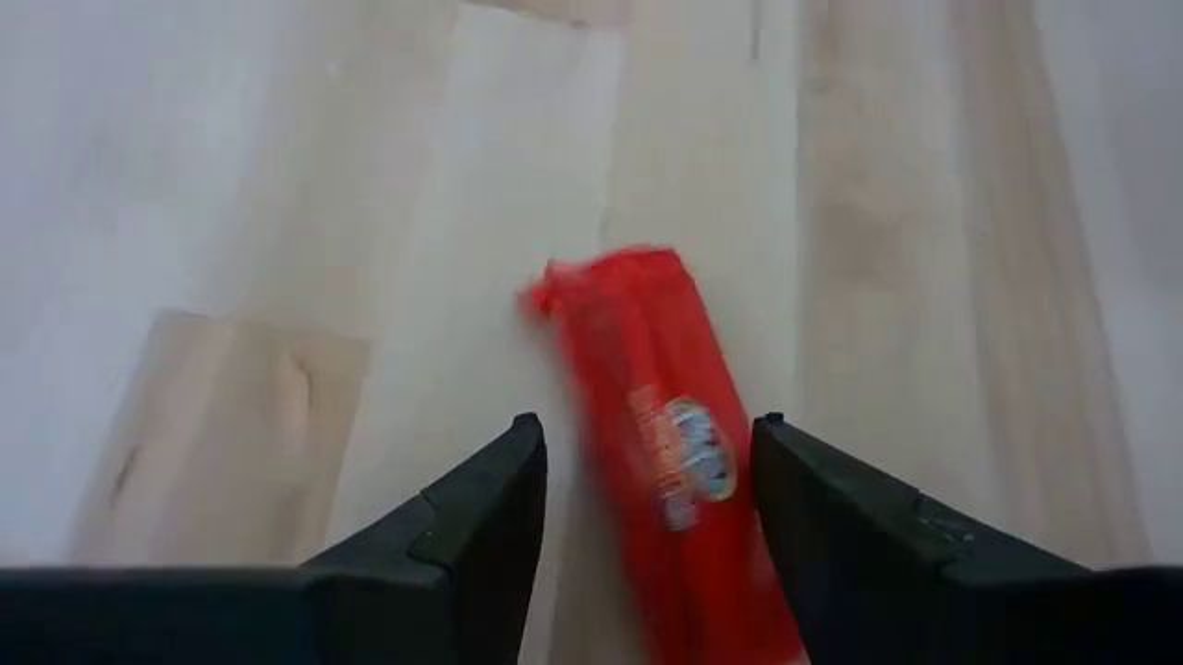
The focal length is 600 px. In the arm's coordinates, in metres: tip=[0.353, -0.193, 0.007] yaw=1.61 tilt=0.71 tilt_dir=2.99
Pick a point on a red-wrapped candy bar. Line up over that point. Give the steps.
Red-wrapped candy bar: pixel (670, 460)
Spot straight below the gripper: (651, 442)
Gap right in the image ≈ 0.002 m
Gap up in the image ≈ -0.003 m
Image right, in the arm's axes = (cos(yaw), sin(yaw)) = (cos(1.61), sin(1.61)) = (-0.039, 0.999)
Image up, in the arm's axes = (-sin(yaw), cos(yaw)) = (-0.999, -0.039)
Move = gap right * image right + gap up * image up = 0.002 * (-0.039, 0.999) + (-0.003) * (-0.999, -0.039) = (0.003, 0.002) m
Goal = tip + move = (0.353, -0.193) + (0.003, 0.002) = (0.356, -0.191) m
Length of the move = sqrt(0.003^2 + 0.002^2) = 0.004 m
Already lined up (within 0.02 m)? 0.004 < 0.02, so yes
